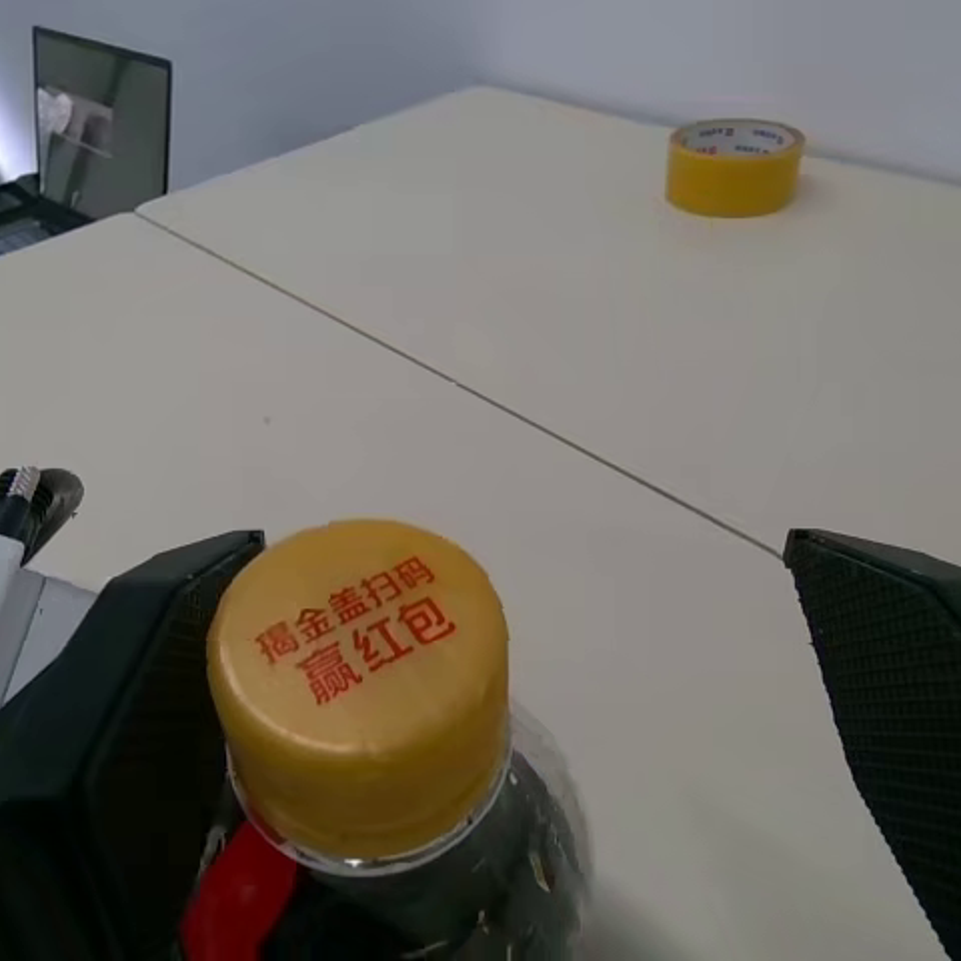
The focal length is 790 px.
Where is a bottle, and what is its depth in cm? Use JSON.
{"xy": [419, 811], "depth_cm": 7.4}
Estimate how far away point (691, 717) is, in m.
0.231
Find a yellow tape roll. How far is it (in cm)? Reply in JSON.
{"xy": [733, 169], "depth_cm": 48.4}
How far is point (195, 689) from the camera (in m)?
0.077
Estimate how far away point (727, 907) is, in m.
0.185
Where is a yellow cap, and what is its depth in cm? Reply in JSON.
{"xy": [361, 639], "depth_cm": 7.3}
